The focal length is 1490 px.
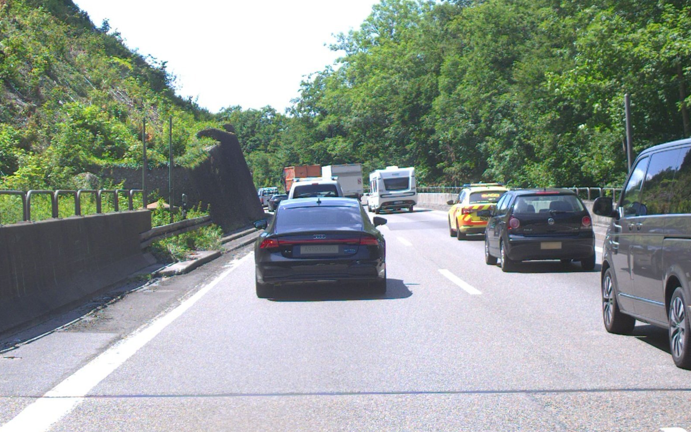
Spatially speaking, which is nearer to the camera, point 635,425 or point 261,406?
point 635,425

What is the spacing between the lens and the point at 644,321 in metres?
14.3

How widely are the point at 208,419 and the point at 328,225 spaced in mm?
10322

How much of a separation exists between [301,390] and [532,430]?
8.14 feet

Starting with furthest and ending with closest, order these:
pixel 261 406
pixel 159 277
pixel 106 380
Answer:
pixel 159 277, pixel 106 380, pixel 261 406

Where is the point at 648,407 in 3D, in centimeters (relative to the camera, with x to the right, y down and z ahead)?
(214, 134, 1059)

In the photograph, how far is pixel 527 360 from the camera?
526 inches

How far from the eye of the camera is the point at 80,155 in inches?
1776

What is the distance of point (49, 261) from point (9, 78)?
3160cm

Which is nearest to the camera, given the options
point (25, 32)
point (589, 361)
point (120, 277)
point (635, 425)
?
point (635, 425)

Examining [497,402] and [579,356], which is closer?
[497,402]

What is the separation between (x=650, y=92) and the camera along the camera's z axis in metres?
45.2

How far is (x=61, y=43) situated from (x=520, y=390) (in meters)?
54.4

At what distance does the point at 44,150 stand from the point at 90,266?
23.9 m

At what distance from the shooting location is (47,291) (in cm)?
1842

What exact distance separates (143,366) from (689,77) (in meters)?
39.5

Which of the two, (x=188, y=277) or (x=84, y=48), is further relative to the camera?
(x=84, y=48)

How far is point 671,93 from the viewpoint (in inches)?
2046

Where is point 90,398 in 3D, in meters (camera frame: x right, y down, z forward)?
(-1.91, 1.36, 11.11)

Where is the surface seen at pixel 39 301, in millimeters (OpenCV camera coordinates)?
(-3650, 1009, 17681)

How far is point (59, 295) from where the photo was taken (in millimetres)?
18854

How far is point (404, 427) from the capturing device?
9654mm

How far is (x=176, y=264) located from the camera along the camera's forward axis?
1166 inches
